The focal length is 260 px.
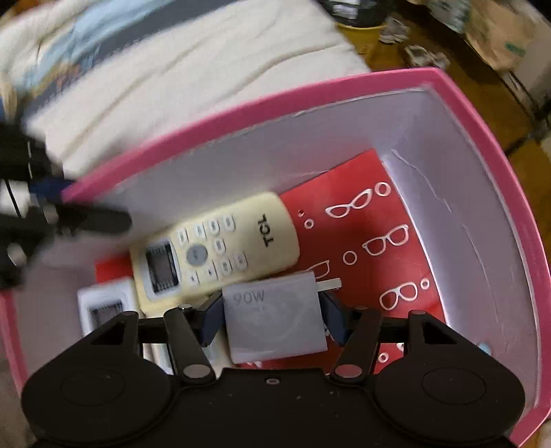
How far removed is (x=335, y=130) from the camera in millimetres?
128

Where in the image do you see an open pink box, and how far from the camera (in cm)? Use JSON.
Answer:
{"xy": [241, 110], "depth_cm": 9.8}

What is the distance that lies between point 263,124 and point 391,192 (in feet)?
0.319

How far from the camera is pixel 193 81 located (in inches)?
9.41

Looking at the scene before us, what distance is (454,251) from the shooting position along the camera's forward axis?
14.4 cm

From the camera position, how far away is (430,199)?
15.2cm

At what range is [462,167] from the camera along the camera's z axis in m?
0.113

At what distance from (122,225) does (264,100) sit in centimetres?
9.4

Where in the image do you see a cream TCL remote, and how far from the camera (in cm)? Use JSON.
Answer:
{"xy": [220, 252], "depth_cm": 16.3}

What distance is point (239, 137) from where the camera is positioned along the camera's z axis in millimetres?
112

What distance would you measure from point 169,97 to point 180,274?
20.3 centimetres

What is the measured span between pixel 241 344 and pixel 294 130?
0.110m

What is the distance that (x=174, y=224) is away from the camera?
6.53 inches

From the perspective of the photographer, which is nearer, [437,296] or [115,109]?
[437,296]

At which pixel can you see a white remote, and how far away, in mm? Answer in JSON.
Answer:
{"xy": [104, 303], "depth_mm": 153}

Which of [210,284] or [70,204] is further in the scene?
[210,284]

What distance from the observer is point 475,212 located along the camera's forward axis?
0.377 feet

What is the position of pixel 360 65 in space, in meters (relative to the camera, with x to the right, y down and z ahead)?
(0.103, -0.207, 0.241)

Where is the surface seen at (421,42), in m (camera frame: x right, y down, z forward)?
(0.681, -0.909, 0.766)

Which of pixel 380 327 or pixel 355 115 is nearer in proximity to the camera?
pixel 380 327
